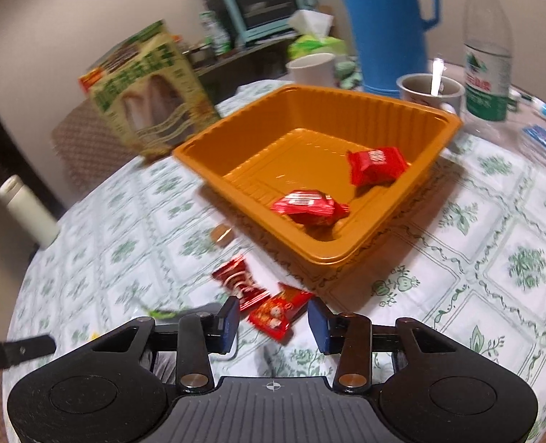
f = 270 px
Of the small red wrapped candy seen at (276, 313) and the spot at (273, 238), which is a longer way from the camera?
That would be the spot at (273, 238).
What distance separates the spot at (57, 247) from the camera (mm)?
Estimated at 433 millimetres.
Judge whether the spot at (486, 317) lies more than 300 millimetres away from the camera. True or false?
false
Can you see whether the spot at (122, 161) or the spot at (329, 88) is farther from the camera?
Farther: the spot at (122, 161)
